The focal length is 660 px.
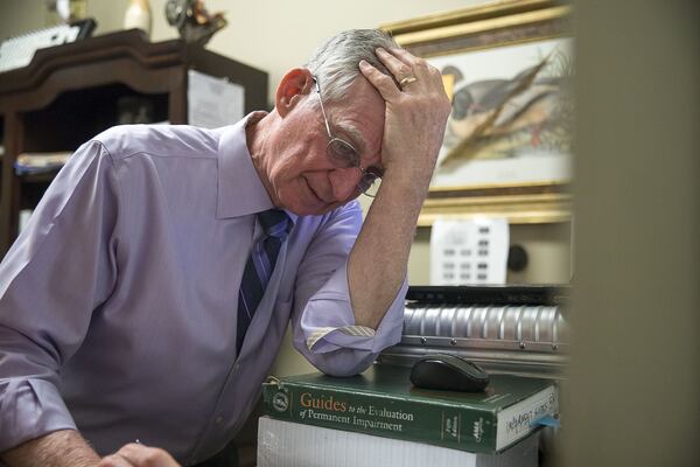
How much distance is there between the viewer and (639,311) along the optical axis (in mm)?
202

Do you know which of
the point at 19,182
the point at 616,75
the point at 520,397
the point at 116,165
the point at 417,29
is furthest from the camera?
the point at 19,182

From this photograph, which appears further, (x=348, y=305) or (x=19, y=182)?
(x=19, y=182)

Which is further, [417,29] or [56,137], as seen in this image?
[56,137]

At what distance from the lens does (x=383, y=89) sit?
948 mm

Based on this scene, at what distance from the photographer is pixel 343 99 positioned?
93 cm

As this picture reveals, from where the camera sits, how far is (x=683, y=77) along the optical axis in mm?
204

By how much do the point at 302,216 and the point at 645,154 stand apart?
889 millimetres

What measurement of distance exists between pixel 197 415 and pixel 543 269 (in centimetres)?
83

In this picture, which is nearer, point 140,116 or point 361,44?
point 361,44

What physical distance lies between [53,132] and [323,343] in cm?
164

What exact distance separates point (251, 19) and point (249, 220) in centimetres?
122

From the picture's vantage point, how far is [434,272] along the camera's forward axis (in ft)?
5.34

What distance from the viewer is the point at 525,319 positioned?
859 mm

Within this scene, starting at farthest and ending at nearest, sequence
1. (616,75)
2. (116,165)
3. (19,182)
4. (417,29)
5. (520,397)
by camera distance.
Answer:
(19,182), (417,29), (116,165), (520,397), (616,75)

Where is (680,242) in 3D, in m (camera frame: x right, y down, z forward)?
(0.10, 0.00, 0.20)

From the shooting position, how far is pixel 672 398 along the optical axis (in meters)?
0.21

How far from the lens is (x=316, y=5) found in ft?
6.17

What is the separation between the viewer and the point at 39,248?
79cm

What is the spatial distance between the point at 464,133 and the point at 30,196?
1.39 m

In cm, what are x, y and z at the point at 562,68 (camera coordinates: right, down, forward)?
(7, -6, 23)

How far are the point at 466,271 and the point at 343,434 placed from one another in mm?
952

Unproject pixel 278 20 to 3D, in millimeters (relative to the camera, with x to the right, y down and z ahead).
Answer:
(-214, -636, 1965)
